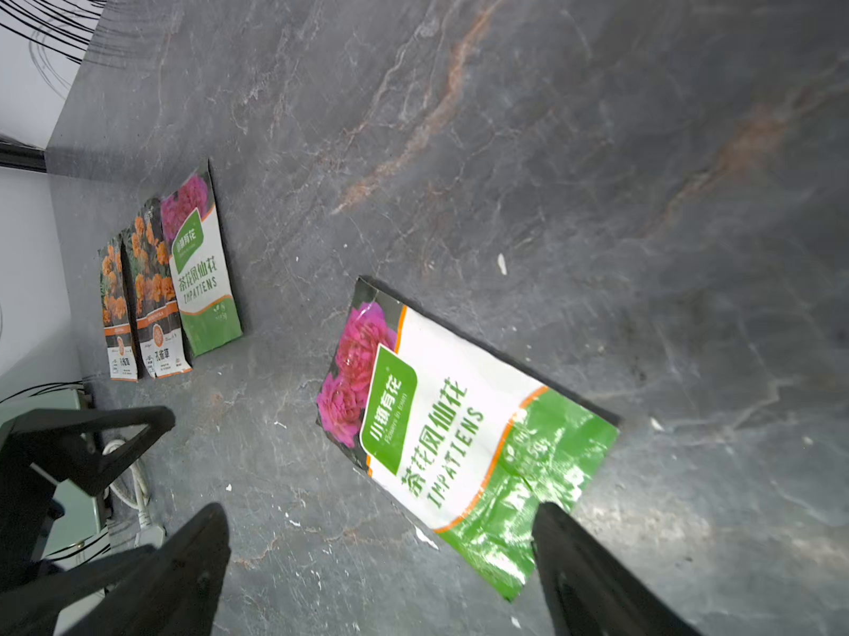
Q1. Please find the distance between the red-pink flower-field packet @ (469, 440) and the gripper's fingertips. No need to be exact. Reply in plain English.
A1. About 4 inches.

